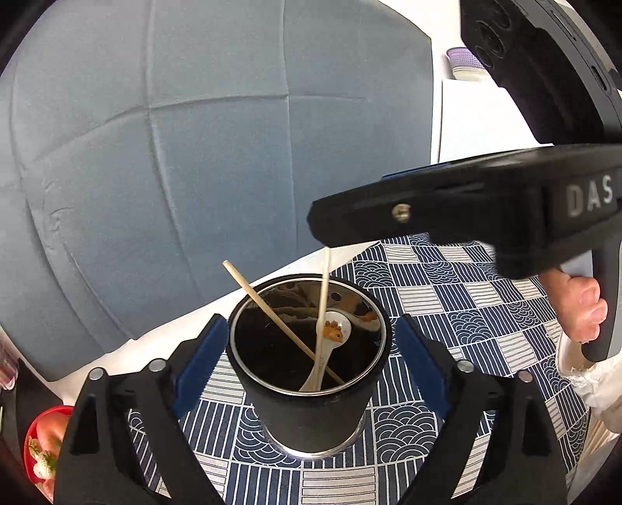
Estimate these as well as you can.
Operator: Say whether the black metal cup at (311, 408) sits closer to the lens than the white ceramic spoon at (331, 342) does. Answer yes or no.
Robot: Yes
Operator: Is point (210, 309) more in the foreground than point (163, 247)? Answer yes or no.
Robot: No
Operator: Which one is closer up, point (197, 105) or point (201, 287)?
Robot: Point (197, 105)
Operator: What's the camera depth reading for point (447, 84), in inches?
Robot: 23.4 inches
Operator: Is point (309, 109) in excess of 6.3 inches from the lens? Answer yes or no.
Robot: Yes
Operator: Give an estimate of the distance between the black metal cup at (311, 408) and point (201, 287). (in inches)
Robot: 12.0 inches
